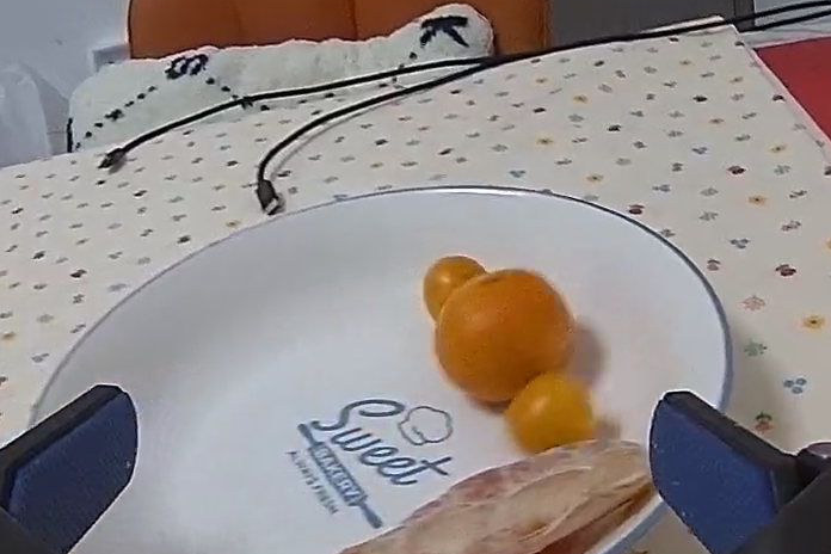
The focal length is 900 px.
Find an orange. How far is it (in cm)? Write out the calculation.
Position in the image: (505, 326)
Endpoints: (443, 369), (558, 295)
Apparent size = sqrt((558 - 443)^2 + (369 - 295)^2) = 137 px
Physical size: about 4.0 cm
Depth = focal length * physical size / apparent size = 900 * 4.0 / 137 = 26.3 cm
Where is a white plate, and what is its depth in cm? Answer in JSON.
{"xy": [279, 343], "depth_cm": 31.2}
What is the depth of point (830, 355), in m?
0.255
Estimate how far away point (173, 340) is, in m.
0.302
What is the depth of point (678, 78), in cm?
48.0
